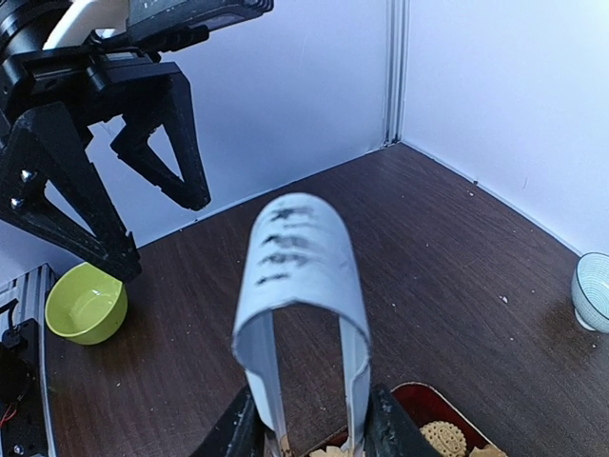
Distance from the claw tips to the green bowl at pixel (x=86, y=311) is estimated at 0.373 m.
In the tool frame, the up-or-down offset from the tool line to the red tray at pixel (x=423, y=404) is 0.162 m down.
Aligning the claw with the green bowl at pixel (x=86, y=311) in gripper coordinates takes 0.284 m to the left and 0.144 m down.
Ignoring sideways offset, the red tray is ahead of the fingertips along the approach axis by 0.103 m.
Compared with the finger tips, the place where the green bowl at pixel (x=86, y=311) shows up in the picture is higher.
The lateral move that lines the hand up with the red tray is 0.102 m to the right.
